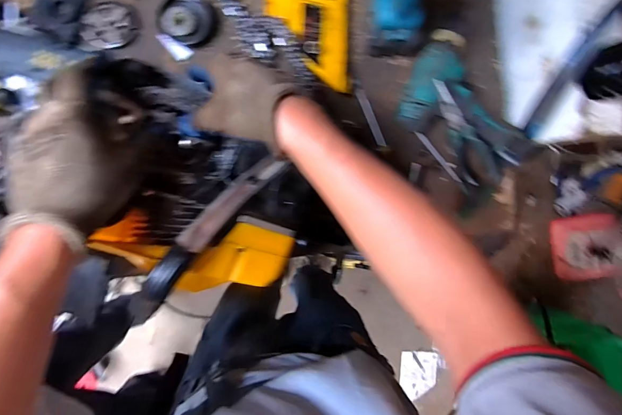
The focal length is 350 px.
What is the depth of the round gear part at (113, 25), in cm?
50.1
